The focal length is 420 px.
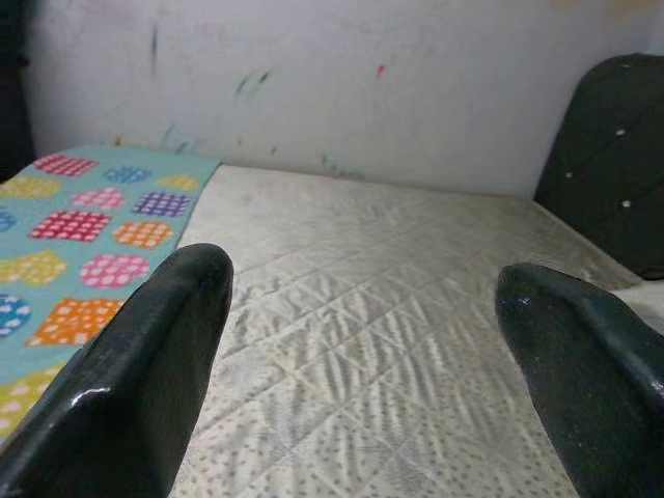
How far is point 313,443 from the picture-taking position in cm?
54.8

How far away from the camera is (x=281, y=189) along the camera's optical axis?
1.312 m

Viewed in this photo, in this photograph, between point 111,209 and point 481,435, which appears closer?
point 481,435

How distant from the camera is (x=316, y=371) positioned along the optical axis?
0.660 metres

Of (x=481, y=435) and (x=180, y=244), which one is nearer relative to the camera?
(x=481, y=435)

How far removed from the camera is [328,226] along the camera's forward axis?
1.130m

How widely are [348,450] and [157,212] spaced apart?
0.767m

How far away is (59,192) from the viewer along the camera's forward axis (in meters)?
1.045

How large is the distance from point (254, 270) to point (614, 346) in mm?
855

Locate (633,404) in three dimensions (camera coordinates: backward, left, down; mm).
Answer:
(-61, -43, 22)

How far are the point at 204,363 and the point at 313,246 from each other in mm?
933

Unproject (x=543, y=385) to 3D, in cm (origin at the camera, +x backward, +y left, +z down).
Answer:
(-8.3, -4.1, 2.7)

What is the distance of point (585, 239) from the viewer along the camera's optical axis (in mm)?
1333

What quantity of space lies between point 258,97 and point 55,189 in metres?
0.657

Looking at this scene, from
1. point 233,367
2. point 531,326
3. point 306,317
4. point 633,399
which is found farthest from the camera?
point 306,317

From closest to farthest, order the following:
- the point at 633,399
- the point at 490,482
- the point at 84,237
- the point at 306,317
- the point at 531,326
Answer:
1. the point at 633,399
2. the point at 531,326
3. the point at 490,482
4. the point at 306,317
5. the point at 84,237

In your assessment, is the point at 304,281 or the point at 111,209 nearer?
the point at 304,281

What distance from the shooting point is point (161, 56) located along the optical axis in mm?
1294

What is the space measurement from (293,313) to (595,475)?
726 millimetres

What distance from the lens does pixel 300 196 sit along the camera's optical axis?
4.216 feet

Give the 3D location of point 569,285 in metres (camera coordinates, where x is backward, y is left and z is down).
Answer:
(-0.084, -0.046, 0.007)

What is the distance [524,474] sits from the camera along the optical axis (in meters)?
0.554

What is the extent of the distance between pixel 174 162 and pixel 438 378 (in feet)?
3.513
